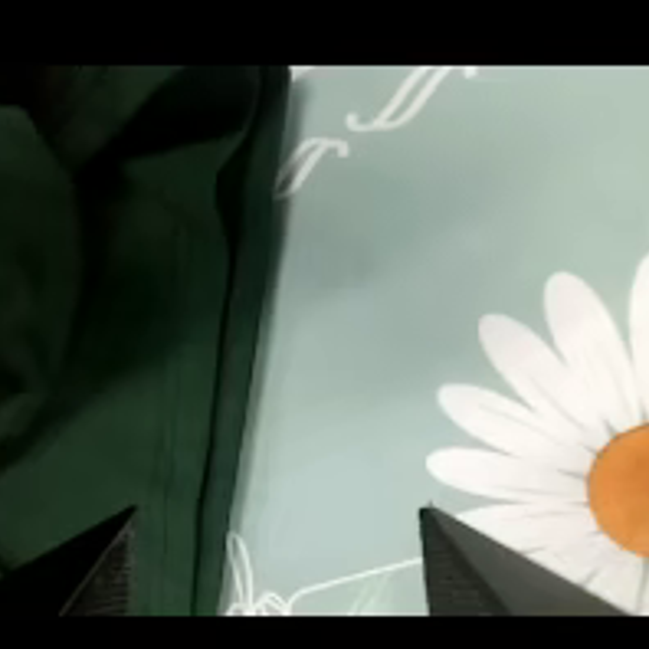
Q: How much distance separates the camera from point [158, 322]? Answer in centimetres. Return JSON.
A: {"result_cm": 23.2}
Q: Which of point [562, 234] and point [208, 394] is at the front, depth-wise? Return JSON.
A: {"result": "point [562, 234]"}
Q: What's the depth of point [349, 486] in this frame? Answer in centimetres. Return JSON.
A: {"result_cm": 23.7}
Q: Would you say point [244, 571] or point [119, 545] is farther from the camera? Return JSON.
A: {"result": "point [244, 571]"}
